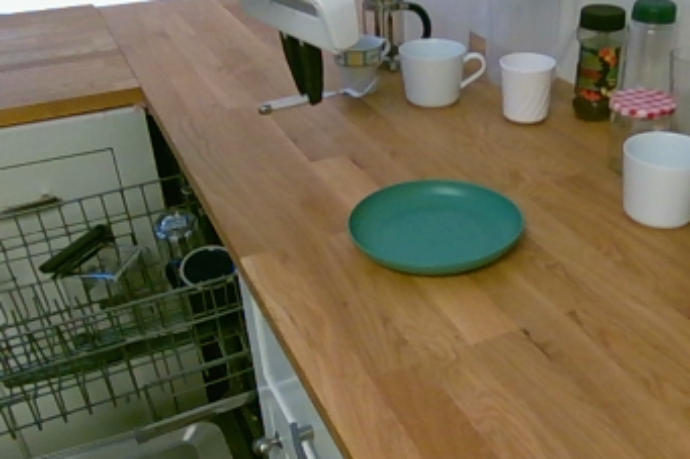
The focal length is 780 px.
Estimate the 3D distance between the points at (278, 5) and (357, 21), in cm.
11.4
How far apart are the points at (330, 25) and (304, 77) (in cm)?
13.5
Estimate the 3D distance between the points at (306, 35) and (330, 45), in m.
0.05
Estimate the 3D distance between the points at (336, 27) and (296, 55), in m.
0.12
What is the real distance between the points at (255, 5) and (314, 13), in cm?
12.3
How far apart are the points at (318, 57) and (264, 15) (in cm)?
8.7
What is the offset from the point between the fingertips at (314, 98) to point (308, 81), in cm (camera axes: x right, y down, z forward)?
-0.2, -1.4, -3.3
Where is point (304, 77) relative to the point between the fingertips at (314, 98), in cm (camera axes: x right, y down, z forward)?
-0.8, -2.0, -3.1
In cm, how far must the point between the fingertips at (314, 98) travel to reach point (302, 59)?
6.4
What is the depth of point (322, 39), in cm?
92.9
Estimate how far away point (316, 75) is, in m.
1.01
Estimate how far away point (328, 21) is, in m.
0.90
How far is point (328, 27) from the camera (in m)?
0.90
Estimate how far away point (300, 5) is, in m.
0.93
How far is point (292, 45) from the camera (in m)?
1.00
